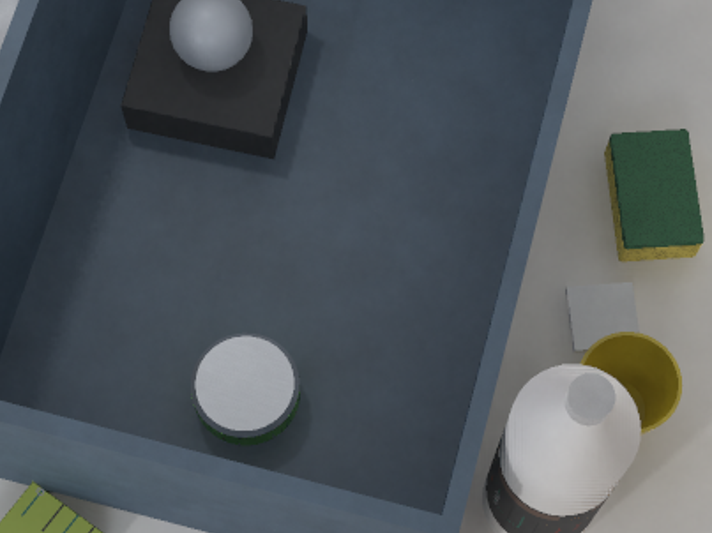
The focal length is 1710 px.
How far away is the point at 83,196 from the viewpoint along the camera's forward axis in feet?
4.686

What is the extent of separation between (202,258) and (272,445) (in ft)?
0.554

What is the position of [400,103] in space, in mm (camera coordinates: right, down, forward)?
(38, -139, 1460)

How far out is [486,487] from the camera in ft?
4.280

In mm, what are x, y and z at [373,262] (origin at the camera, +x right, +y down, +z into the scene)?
(15, -4, 1411)

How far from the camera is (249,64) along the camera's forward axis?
141.9cm

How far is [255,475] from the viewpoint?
1.129 meters

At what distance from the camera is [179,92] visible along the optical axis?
4.626ft

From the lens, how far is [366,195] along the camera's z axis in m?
1.431

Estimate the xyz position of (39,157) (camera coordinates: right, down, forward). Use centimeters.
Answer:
(-24.7, -8.5, 135.0)

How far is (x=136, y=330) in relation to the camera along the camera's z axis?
1389mm

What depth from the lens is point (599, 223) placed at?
1.427 metres

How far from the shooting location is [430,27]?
1484mm
